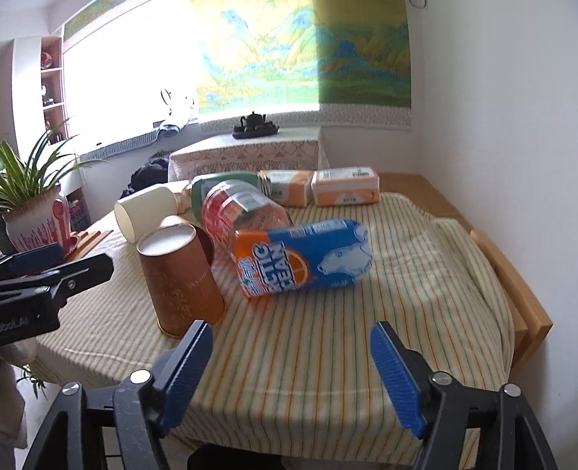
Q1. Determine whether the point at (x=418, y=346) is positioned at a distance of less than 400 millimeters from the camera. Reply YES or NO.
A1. YES

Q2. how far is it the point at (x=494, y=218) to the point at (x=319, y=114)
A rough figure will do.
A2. 1228 millimeters

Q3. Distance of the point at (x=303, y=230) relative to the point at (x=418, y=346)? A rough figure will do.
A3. 147 millimeters

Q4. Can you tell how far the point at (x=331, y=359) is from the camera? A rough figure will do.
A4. 189 millimeters

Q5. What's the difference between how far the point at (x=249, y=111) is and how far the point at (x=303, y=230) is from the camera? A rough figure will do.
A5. 1407 millimeters

